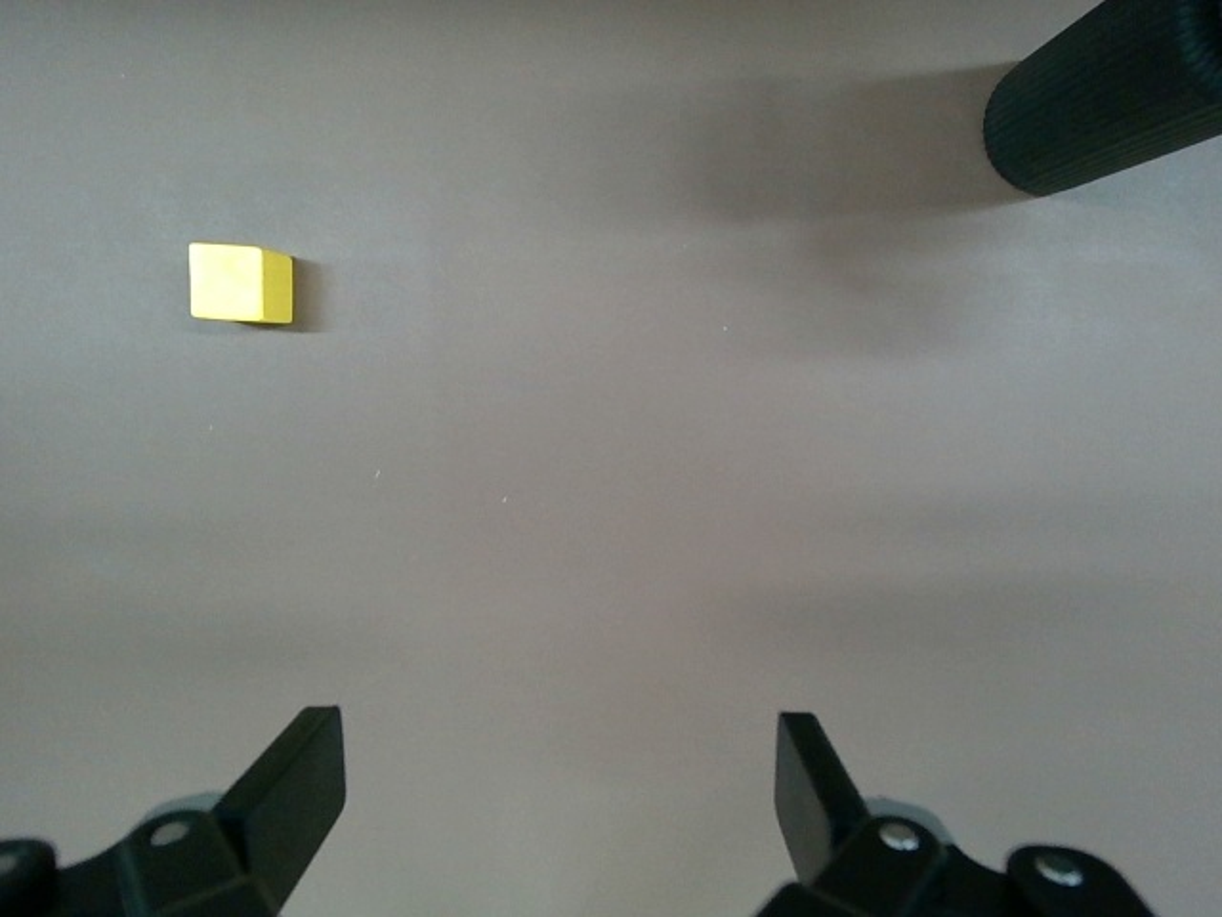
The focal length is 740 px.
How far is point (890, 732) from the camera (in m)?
0.578
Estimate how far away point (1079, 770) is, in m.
0.580
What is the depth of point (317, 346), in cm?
54.4
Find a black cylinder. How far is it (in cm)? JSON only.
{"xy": [1121, 90], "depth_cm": 36.6}
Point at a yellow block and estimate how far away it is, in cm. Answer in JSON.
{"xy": [239, 281], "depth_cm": 48.8}
